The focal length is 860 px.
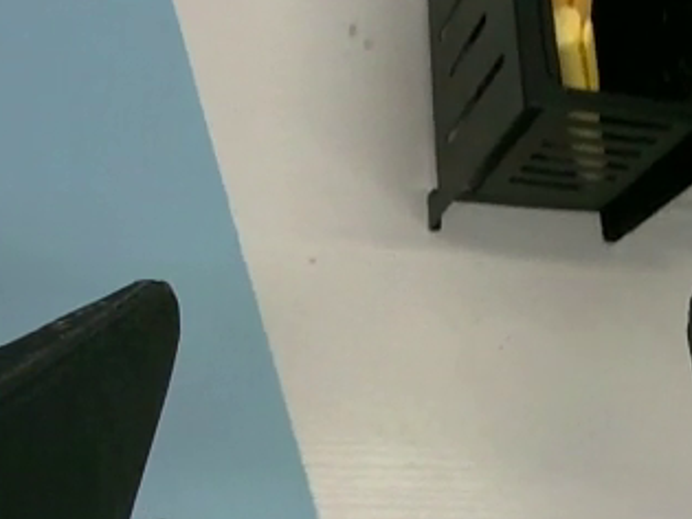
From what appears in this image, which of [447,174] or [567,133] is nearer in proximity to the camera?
[567,133]

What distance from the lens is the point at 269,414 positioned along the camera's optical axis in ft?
1.277

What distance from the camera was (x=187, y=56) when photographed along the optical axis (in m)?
0.446

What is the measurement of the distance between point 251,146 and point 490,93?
0.132 m

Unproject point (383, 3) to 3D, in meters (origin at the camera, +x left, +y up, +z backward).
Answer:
(-0.021, 0.146, -0.483)

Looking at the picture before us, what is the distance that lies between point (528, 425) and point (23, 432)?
333 millimetres

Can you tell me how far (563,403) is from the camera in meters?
0.416

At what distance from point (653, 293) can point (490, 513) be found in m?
0.150

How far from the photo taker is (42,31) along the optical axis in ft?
1.425

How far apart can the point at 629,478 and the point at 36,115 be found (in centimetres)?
33.0

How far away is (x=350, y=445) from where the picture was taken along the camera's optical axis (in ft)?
1.283

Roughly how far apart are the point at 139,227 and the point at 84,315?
28.5 centimetres

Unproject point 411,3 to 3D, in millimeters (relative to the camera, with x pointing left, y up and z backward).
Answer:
(-38, 148, -487)

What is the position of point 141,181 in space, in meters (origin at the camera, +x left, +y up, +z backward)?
(0.094, 0.037, -0.417)

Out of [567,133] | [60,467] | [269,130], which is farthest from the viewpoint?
[269,130]

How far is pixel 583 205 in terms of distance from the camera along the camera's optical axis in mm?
444

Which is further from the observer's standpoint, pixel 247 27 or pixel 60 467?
pixel 247 27

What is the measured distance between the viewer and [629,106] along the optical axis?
329mm

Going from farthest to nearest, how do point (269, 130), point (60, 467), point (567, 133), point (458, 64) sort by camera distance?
1. point (269, 130)
2. point (458, 64)
3. point (567, 133)
4. point (60, 467)

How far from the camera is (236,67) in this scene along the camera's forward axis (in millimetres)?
449

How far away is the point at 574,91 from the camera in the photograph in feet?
1.063

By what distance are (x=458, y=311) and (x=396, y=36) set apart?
6.36 inches

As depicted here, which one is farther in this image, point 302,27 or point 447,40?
point 302,27
